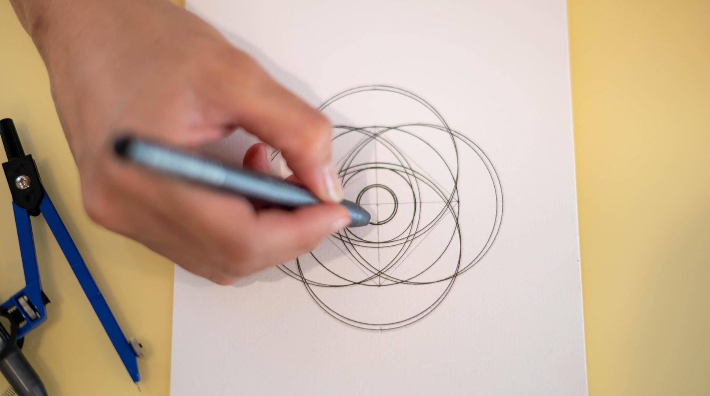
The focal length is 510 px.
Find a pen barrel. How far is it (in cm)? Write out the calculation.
Pixel: (227, 177)
Endpoints: (114, 145), (368, 218)
Apparent span = sqrt((368 - 114)^2 + (218 - 145)^2) = 264 px
True span: about 12.0 cm
Distance from the camera = focal length * true span / apparent span = 510 * 12.0 / 264 = 23.2 cm
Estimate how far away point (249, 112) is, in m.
0.302
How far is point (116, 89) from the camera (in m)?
0.318
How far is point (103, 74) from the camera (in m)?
0.327
